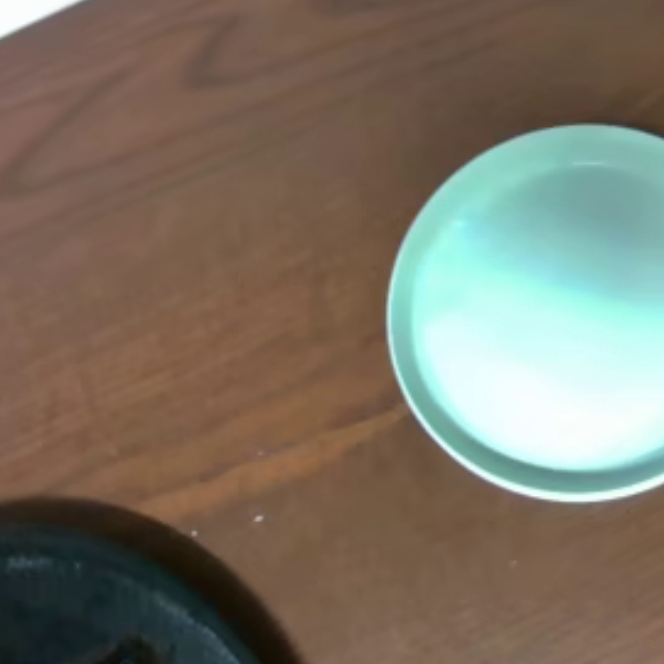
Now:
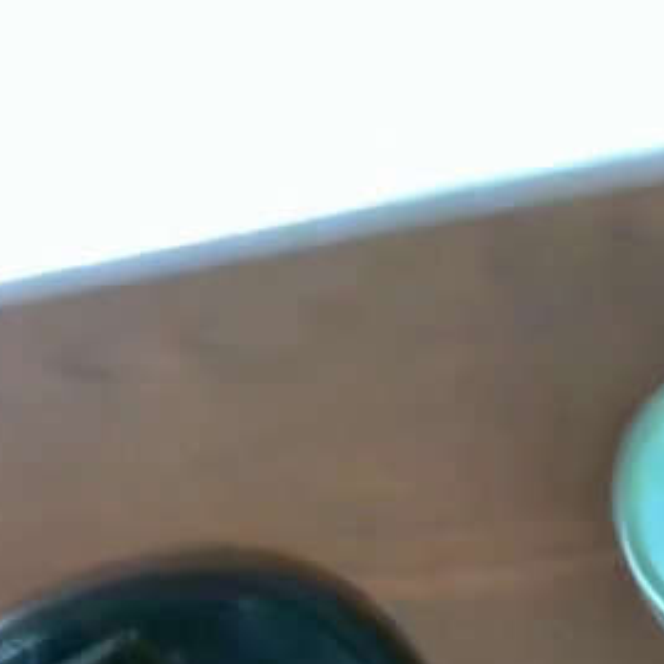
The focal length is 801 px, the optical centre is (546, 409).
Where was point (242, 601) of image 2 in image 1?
[16, 559]
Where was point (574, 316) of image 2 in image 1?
[309, 124]
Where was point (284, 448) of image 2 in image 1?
[13, 369]
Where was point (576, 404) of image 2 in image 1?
[334, 239]
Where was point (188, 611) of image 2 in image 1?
out of view
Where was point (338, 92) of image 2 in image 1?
out of view
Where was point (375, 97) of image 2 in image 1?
out of view
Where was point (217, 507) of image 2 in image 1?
out of view
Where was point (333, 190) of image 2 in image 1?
out of view
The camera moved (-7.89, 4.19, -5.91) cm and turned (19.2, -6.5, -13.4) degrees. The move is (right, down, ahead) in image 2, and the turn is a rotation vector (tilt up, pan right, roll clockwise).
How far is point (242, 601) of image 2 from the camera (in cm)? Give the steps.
Same point in image 1: (16, 559)
Lens distortion: small
With the camera's turn undone = (16, 559) rotated by (-19.2, 6.5, 13.4) degrees = (43, 714)
Disparity in x = 43 − 242 = -199 px
Pixels from centre = 43 − 546 = -503 px
Depth = (focal length × move right − pixels from centre × move ahead) / disparity = (801 × (-7.89) − (-503) × (-5.91)) / (-199) = (-6319.89 − 2972.73) / (-199) = -9292.62 / (-199) = 46.7 cm
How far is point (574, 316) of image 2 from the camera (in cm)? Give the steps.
Same point in image 1: (309, 124)
Lens distortion: small
With the camera's turn undone = (309, 124) rotated by (-19.2, 6.5, 13.4) degrees = (453, 372)
Disparity in x = 453 − 574 = -121 px
Pixels from centre = 453 − 546 = -93 px
Depth = (focal length × move right − pixels from centre × move ahead) / disparity = (801 × (-7.89) − (-93) × (-5.91)) / (-121) = (-6319.89 − 549.63) / (-121) = -6869.52 / (-121) = 56.8 cm
